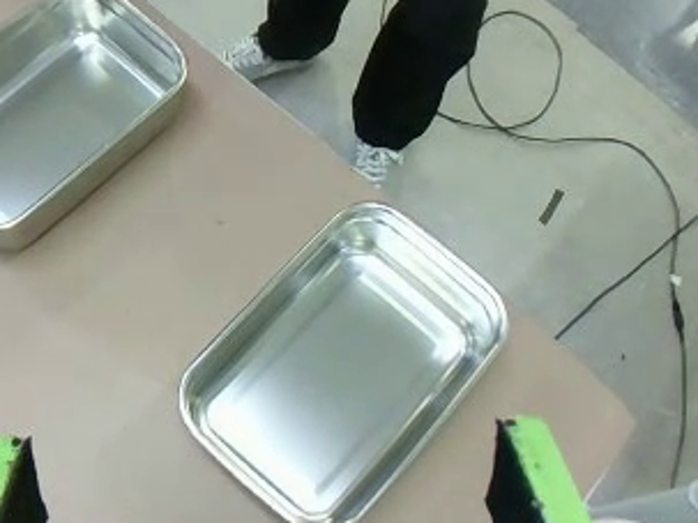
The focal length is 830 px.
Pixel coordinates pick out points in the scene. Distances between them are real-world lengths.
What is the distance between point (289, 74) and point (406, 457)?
1323mm

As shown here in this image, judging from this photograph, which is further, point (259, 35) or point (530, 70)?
point (530, 70)

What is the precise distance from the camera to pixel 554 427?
21.33 inches

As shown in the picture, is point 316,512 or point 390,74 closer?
point 316,512

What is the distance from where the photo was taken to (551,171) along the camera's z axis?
5.581 feet

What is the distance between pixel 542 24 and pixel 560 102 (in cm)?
21.5

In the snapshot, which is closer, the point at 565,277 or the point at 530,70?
the point at 565,277

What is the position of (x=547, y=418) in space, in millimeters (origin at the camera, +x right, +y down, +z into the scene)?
(134, 104, 543)

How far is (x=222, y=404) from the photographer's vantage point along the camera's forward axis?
0.507 meters

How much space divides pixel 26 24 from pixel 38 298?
0.196 meters

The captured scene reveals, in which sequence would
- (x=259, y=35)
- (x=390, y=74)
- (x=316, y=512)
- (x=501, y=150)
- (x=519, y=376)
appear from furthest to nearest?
(x=501, y=150) > (x=259, y=35) > (x=390, y=74) > (x=519, y=376) > (x=316, y=512)

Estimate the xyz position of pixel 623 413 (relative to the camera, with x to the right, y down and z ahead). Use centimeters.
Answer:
(19.2, 10.5, 55.3)

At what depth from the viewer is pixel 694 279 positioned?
1.660m

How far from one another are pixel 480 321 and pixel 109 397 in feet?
0.771

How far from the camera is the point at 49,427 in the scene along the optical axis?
1.589 ft

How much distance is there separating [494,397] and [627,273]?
1.199 m

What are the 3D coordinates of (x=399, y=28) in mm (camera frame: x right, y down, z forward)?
(84, -360, 1263)

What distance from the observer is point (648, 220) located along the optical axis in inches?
66.76

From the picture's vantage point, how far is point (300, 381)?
522 millimetres

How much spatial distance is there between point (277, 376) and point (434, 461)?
0.373 feet

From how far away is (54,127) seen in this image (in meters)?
0.560

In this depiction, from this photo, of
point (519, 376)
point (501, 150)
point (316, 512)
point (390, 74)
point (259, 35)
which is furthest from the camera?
point (501, 150)

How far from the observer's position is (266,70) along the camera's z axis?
5.346 feet
